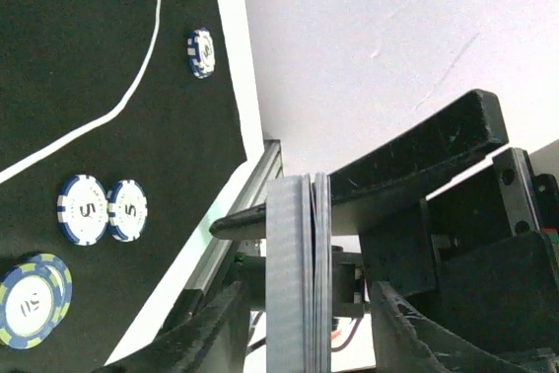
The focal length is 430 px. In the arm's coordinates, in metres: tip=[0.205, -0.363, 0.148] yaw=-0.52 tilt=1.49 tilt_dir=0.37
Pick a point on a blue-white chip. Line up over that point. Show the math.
Blue-white chip: at (26, 306)
Where the gripper would land: (310, 288)
Error right in the picture ~ 0.027 m, ignoring height (the point only appears left of the landing spot because of the viewpoint)
Error up in the picture ~ -0.013 m
Picture right, in the arm's axes = (cos(yaw), sin(yaw)) = (cos(-0.52), sin(-0.52)) = (0.868, -0.497)
Picture up, in the arm's axes = (-sin(yaw), cos(yaw)) = (0.497, 0.868)
Move = error right * picture right + error up * picture up = 0.027 * (0.868, -0.497) + (-0.013) * (0.497, 0.868) = (0.017, -0.025) m
New position = tip + move = (0.205, -0.363) + (0.017, -0.025) = (0.222, -0.388) m
Length of the move = sqrt(0.017**2 + (-0.025)**2) = 0.030 m
Lined up before moving (within 0.02 m)? 0.030 >= 0.02, so no
